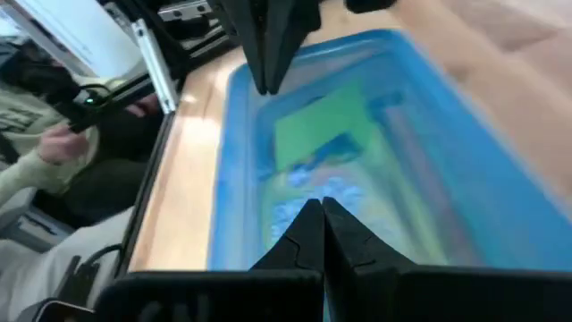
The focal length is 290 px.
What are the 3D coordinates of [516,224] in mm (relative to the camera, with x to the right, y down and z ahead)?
(118, 32, 149)

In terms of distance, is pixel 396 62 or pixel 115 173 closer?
pixel 396 62

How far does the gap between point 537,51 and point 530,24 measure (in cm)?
3.7

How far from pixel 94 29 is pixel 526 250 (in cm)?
454.1

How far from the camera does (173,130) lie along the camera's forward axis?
0.403 metres

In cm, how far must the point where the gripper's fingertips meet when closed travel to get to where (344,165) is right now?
12.1

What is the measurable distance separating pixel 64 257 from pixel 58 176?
19.12 inches

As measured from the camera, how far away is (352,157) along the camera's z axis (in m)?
0.226

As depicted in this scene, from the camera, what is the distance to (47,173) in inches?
38.12

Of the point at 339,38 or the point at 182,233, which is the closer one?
the point at 182,233

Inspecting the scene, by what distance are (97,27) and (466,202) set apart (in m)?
4.514

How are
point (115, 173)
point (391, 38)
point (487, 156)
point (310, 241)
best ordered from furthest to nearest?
1. point (115, 173)
2. point (391, 38)
3. point (487, 156)
4. point (310, 241)

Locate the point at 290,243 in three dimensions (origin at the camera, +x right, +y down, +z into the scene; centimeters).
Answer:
(0.0, 1.9, 6.9)

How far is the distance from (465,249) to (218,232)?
0.577 ft

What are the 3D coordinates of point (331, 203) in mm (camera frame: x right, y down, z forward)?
(14, 14, 100)

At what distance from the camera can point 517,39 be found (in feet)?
0.757

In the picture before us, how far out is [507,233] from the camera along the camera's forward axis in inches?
5.84

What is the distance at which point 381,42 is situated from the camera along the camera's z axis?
30.8 centimetres

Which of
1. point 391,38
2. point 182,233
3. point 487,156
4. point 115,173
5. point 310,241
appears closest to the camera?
point 310,241

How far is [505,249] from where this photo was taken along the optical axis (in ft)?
0.473

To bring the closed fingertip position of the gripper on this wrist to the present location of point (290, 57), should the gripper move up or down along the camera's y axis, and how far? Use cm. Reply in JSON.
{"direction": "up", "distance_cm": 9.2}

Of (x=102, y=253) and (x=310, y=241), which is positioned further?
(x=102, y=253)

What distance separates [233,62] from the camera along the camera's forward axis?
46.3cm

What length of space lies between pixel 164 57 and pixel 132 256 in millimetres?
344

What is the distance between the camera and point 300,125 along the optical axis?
27.7 cm

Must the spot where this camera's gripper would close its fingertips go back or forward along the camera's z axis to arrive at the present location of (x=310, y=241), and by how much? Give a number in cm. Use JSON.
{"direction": "back", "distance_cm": 3.8}

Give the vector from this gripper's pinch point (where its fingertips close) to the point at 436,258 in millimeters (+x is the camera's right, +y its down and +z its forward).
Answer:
(68, 33, 45)
